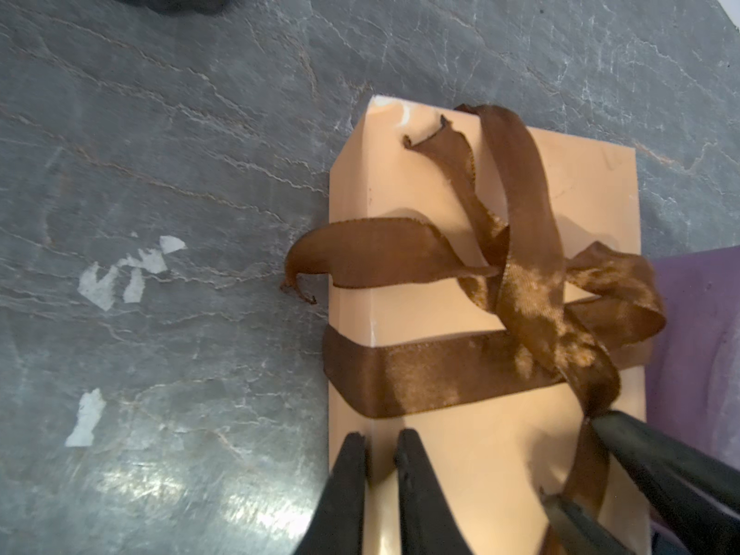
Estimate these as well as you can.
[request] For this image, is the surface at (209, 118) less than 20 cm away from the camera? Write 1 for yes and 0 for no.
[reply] 1
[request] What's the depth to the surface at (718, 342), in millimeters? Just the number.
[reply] 146
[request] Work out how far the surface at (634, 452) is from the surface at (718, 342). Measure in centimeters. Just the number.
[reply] 8.4
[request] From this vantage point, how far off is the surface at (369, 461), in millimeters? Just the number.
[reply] 90
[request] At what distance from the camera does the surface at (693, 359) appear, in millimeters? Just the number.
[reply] 150
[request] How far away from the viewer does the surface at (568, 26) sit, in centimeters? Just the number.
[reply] 21.7
